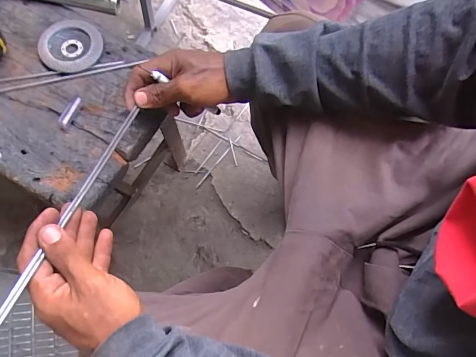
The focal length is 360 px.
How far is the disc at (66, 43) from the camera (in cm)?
48.3
